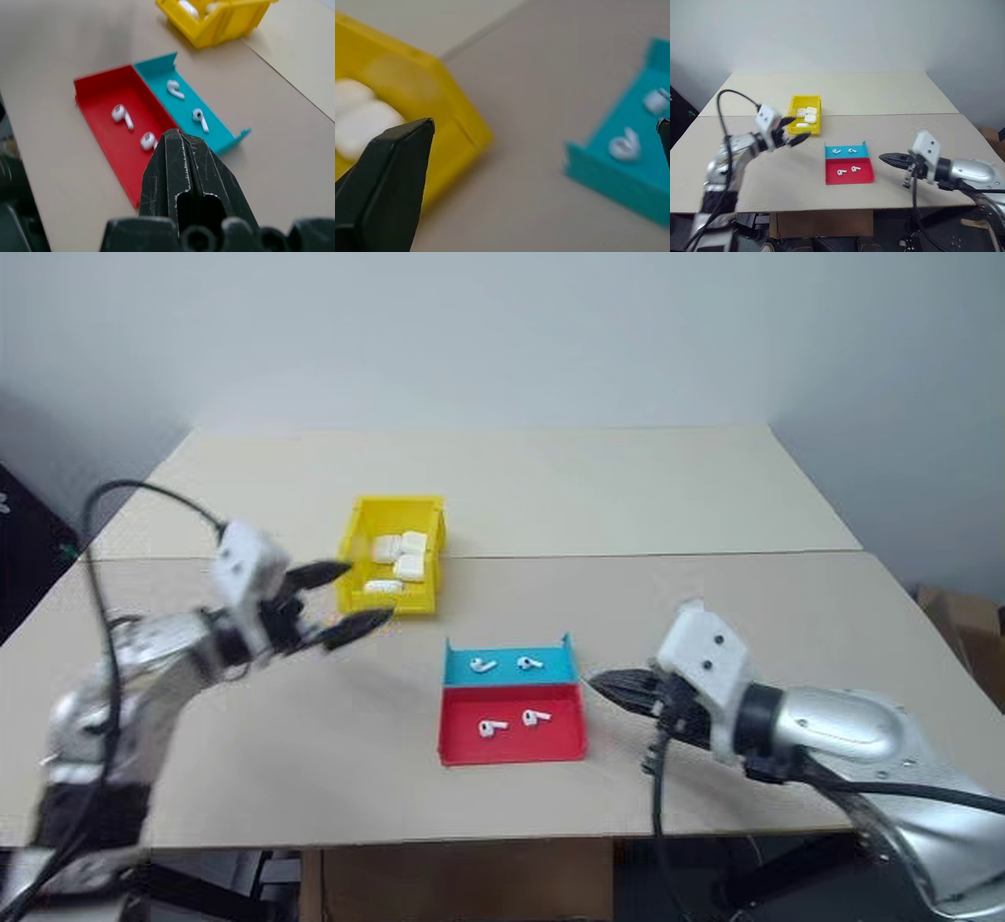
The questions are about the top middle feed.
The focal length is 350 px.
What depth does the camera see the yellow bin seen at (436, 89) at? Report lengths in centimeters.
The depth is 21.5 centimeters.
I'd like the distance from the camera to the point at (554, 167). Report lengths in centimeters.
About 23.4 centimeters.
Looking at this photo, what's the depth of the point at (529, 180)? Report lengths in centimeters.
Somewhere near 22.9 centimeters.
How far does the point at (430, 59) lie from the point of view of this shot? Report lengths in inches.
I'd estimate 8.3 inches.
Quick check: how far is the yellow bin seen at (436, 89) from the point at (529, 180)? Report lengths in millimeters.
Estimated: 85 millimeters.
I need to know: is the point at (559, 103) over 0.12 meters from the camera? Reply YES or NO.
YES
